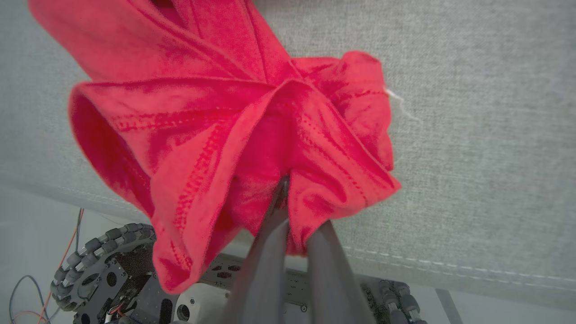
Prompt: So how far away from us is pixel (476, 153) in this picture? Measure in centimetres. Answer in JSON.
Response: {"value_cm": 8.9}

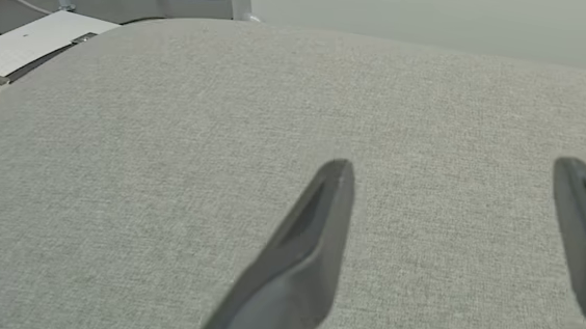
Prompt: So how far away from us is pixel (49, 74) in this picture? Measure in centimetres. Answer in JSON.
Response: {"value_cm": 43.5}

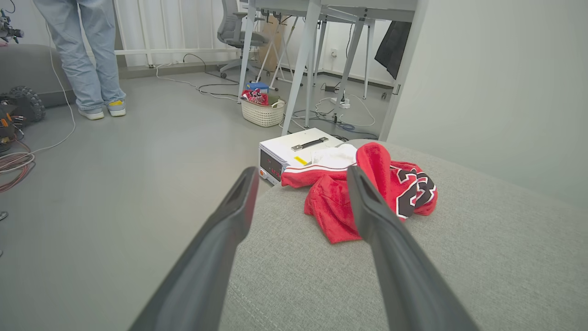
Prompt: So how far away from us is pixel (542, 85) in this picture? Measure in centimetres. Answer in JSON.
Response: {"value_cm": 51.0}

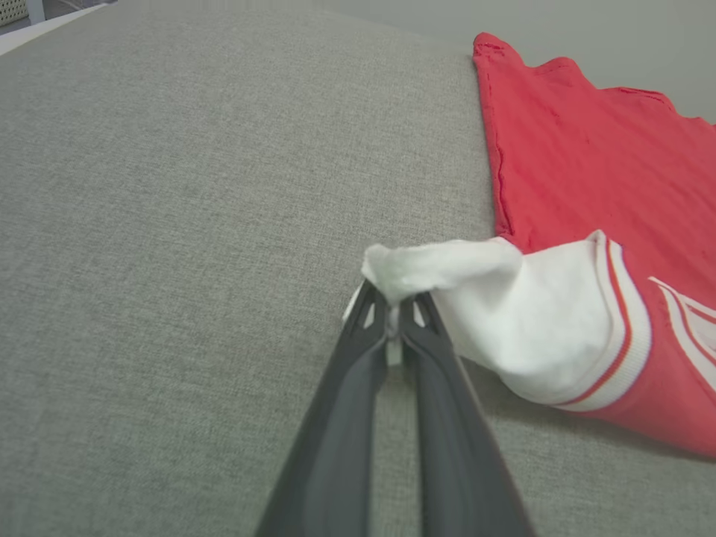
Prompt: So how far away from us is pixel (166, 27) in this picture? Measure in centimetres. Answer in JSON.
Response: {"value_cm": 28.9}

